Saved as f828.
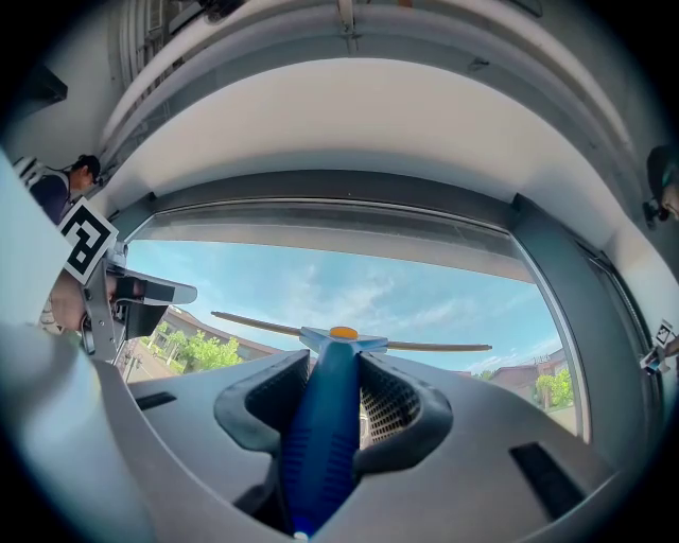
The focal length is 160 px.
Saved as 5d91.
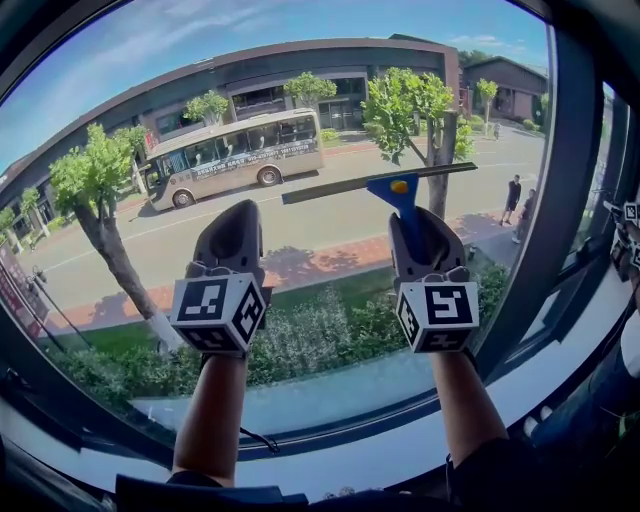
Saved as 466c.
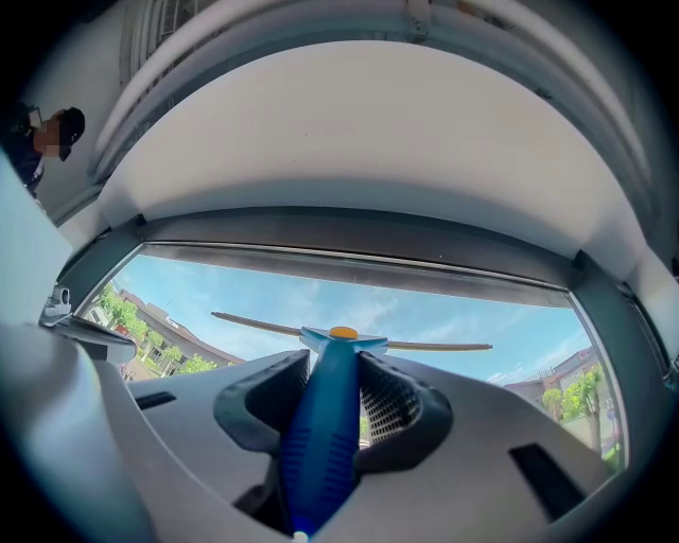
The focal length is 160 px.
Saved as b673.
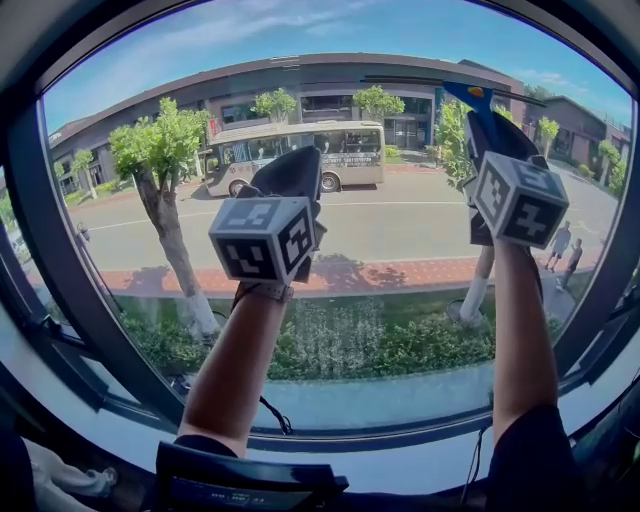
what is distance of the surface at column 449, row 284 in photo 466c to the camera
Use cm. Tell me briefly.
Its depth is about 30.9 centimetres.
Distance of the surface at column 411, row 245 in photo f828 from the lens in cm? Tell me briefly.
It's roughly 46.6 centimetres from the lens.
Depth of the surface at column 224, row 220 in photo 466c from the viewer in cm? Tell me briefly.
Estimated at 34.7 centimetres.
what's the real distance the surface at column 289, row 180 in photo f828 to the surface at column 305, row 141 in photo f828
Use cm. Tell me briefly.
Around 12.5 centimetres, point to point.
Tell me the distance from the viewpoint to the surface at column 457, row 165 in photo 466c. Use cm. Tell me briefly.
Depth: 20.3 centimetres.
